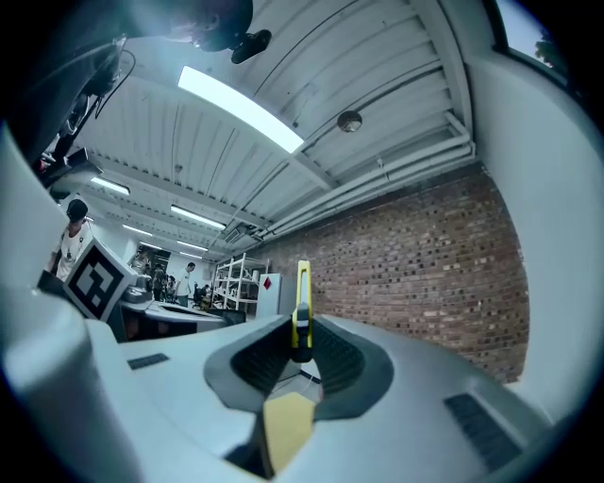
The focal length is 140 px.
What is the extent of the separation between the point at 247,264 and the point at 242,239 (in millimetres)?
1051

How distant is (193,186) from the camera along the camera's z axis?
2083 mm

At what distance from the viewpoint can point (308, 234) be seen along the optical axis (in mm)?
2502

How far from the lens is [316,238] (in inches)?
91.46

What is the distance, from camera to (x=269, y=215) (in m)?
3.02

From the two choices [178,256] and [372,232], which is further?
[178,256]

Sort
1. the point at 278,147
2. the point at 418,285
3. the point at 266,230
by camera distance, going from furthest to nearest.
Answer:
the point at 266,230, the point at 278,147, the point at 418,285

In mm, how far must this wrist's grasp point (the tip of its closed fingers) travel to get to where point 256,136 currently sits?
1627

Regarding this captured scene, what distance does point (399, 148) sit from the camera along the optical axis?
132.2cm

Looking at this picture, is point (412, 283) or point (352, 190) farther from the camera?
point (352, 190)

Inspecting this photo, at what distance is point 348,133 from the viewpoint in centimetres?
127.6

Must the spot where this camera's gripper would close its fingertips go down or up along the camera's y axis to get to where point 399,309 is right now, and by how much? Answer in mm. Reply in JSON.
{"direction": "down", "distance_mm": 614}

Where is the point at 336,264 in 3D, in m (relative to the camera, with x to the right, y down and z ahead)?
(0.452, 0.299, 1.896)

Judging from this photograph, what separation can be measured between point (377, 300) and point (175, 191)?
3.48m

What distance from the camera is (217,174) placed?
1891mm

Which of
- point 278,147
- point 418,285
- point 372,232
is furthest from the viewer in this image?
point 372,232

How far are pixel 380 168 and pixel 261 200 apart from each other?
6.620 ft

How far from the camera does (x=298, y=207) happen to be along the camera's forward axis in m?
2.67

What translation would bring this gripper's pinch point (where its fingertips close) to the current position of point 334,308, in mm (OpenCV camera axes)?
(409, 799, 1604)

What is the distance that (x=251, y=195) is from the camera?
2325mm

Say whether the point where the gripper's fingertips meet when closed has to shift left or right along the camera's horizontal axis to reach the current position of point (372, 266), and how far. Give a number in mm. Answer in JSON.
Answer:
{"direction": "right", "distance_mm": 801}

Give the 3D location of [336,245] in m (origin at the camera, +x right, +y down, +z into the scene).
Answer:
(0.473, 0.043, 1.993)

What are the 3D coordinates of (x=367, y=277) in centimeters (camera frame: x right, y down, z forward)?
(74.1, 40.5, 153.3)

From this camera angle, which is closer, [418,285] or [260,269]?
[418,285]

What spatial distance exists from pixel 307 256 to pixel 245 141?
6.114 feet

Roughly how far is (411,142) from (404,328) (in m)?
2.02

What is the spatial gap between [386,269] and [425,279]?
1.349 feet
